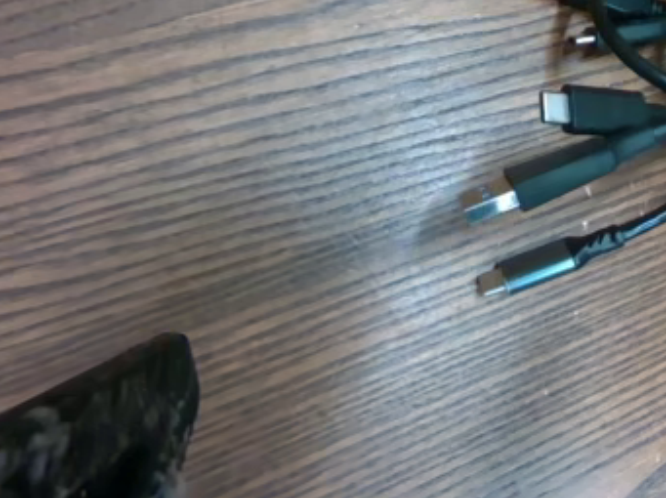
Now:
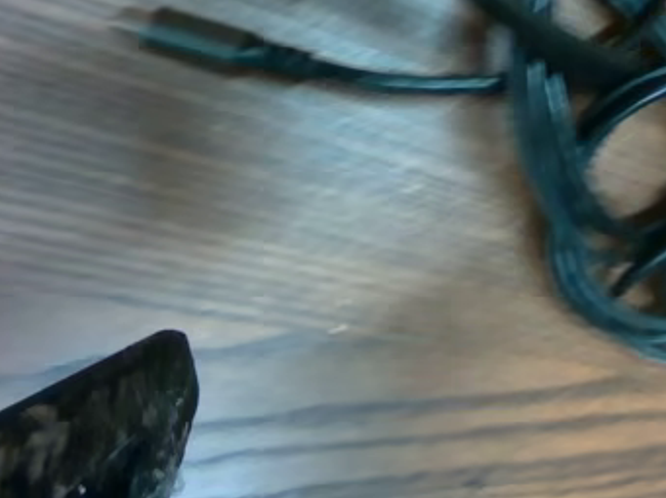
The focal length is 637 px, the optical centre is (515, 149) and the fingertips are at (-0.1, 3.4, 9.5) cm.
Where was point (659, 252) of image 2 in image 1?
out of view
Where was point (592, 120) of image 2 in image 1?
out of view
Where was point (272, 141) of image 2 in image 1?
[614, 295]
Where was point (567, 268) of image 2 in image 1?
out of view
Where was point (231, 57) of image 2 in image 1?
[573, 264]
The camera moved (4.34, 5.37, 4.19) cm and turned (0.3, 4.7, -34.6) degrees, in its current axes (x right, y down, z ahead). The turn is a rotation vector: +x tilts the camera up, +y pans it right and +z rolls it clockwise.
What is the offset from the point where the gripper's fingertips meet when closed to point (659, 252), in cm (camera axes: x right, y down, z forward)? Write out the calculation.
In image 1: out of view, so can't triangulate
Depth ≈ 18.4 cm
Right of the camera = (x - centre x) · depth / focal length = (659 - 515) · 18.4 / 637 = 4.2 cm
Down from the camera = (y - centre y) · depth / focal length = (252 - 149) · 18.4 / 637 = 3.0 cm
Offset = (right, down, depth) - fingertips = (4.2, 3.0, 18.4) - (-0.1, 3.4, 9.5) = (4.3, -0.4, 8.9) cm
Between the fingers? no
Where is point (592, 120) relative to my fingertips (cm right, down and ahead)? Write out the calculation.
In image 1: out of view, so can't triangulate
Depth ≈ 16.6 cm
Right of the camera = (x - centre x) · depth / focal length = (592 - 515) · 16.6 / 637 = 2.0 cm
Down from the camera = (y - centre y) · depth / focal length = (120 - 149) · 16.6 / 637 = -0.8 cm
Offset = (right, down, depth) - fingertips = (2.0, -0.8, 16.6) - (-0.1, 3.4, 9.5) = (2.1, -4.2, 7.1) cm
Between the fingers? no
